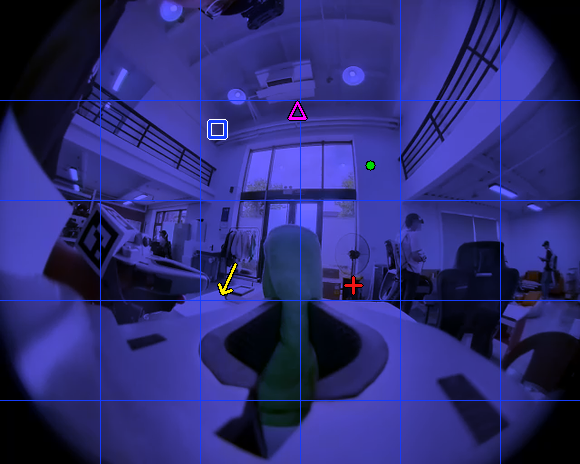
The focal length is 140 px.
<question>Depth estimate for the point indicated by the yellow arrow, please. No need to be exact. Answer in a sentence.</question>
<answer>As far as I can tell, the point indicated by the yellow arrow is 0.8 meters from the camera.</answer>
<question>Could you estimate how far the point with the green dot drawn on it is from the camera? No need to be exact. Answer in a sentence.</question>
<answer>The depth at the point with the green dot drawn on it is 3.3 meters.</answer>
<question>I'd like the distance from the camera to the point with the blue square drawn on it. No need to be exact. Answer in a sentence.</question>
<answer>Seen from the camera, the point with the blue square drawn on it lies at a depth of 4.1 meters.</answer>
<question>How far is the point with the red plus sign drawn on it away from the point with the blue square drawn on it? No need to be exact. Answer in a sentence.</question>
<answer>The point with the red plus sign drawn on it and the point with the blue square drawn on it sit about 6.6 meters from each other.</answer>
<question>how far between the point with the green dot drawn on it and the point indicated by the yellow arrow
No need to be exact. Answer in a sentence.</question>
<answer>The distance separating the point with the green dot drawn on it and the point indicated by the yellow arrow is roughly 4.2 meters.</answer>
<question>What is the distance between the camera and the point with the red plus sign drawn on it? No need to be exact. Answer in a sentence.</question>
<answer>In this image, the depth of the point with the red plus sign drawn on it is roughly 2.6 meters.</answer>
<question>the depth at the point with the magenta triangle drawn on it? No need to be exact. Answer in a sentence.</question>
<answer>The point with the magenta triangle drawn on it sits 3.8 meters from the camera.</answer>
